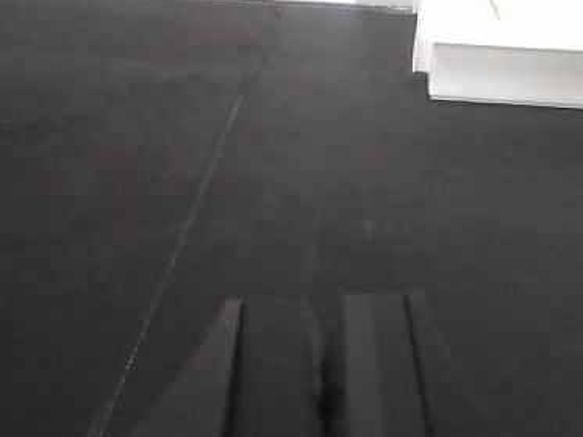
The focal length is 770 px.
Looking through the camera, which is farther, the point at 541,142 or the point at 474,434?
the point at 541,142

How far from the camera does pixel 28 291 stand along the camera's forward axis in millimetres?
380

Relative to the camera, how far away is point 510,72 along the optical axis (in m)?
0.529

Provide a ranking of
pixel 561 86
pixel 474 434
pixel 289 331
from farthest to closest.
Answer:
pixel 561 86 → pixel 289 331 → pixel 474 434

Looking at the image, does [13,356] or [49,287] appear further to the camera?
[49,287]

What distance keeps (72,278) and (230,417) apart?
318mm

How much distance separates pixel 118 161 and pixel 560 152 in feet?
0.917

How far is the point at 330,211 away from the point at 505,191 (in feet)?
0.349

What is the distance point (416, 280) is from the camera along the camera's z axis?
0.387 m

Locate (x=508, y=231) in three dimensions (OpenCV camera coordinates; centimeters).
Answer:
(11.9, 0.7, 42.0)

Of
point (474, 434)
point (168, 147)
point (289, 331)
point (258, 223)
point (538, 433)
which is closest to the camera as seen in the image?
point (474, 434)

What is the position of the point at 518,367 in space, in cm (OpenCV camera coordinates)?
(9.8, 6.5, 33.9)

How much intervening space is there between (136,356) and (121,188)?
140 millimetres

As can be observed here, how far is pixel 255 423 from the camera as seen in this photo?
89mm

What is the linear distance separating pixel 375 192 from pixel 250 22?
11.45 inches

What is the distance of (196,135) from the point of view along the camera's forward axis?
510 millimetres

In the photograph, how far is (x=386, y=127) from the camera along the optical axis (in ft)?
1.702

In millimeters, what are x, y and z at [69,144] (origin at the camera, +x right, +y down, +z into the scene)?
(-141, -48, 498)

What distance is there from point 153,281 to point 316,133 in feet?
0.575

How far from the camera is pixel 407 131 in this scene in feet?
1.688

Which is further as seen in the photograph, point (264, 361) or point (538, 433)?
point (538, 433)

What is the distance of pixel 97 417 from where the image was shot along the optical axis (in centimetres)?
31.8

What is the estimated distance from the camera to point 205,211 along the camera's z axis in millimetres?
436
